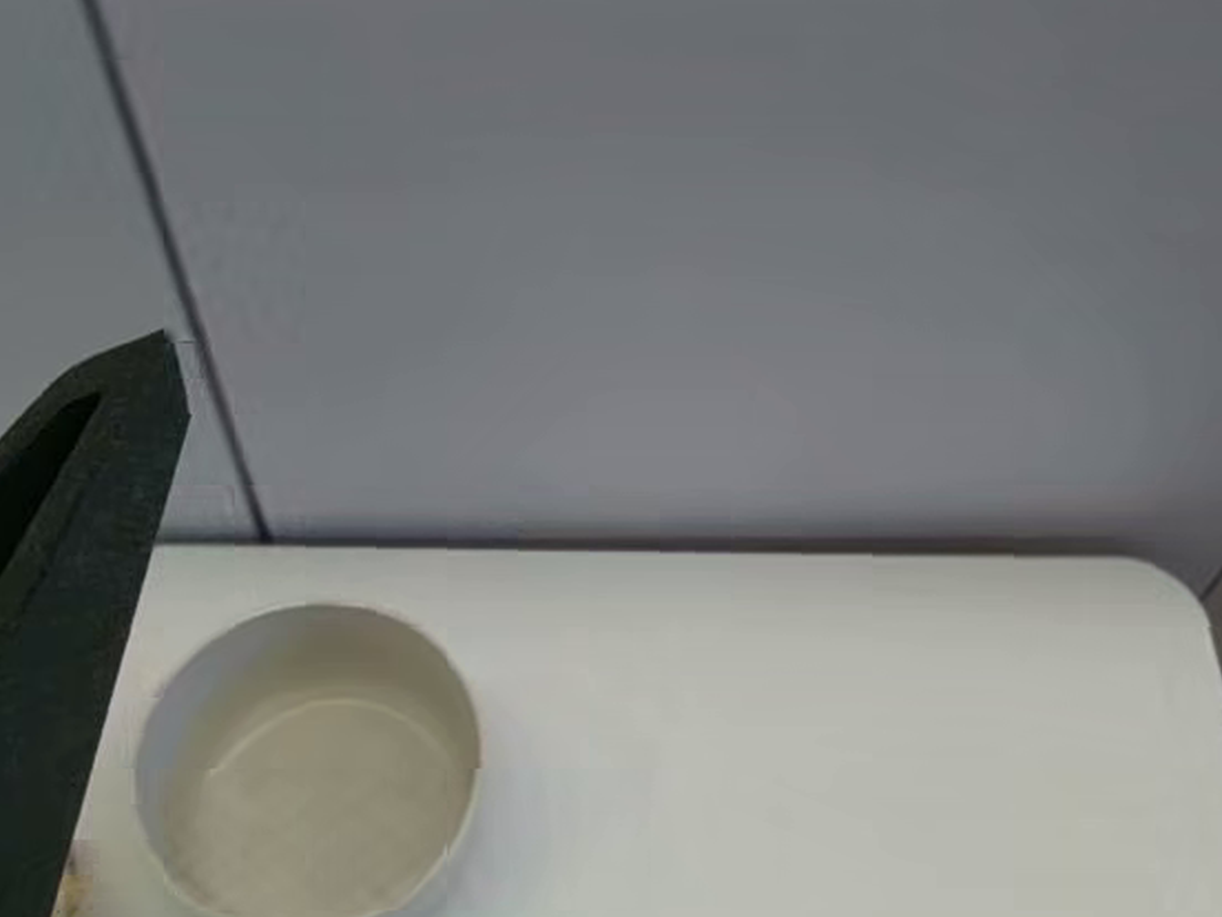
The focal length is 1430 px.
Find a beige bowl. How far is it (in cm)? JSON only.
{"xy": [308, 745], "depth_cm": 50.5}
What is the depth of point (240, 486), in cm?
54.2
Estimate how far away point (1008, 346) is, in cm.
48.7
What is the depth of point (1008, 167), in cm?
41.7
